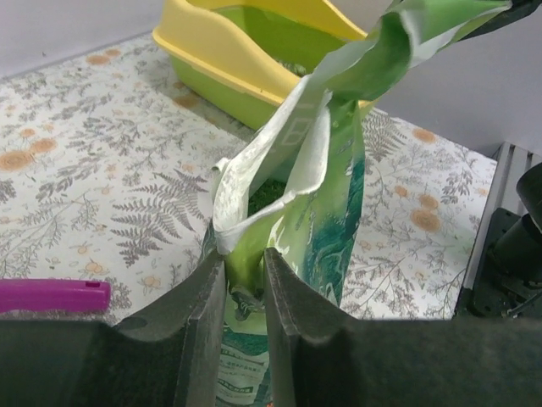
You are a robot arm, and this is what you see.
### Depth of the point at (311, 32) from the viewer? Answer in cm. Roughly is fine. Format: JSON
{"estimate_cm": 68}

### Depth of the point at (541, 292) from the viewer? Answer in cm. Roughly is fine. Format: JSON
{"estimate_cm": 41}

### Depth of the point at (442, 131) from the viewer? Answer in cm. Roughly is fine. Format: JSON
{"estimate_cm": 72}

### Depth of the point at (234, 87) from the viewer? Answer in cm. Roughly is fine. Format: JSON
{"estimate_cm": 50}

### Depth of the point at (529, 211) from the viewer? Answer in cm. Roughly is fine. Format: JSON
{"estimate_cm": 38}

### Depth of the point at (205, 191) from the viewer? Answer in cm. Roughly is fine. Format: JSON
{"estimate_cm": 46}

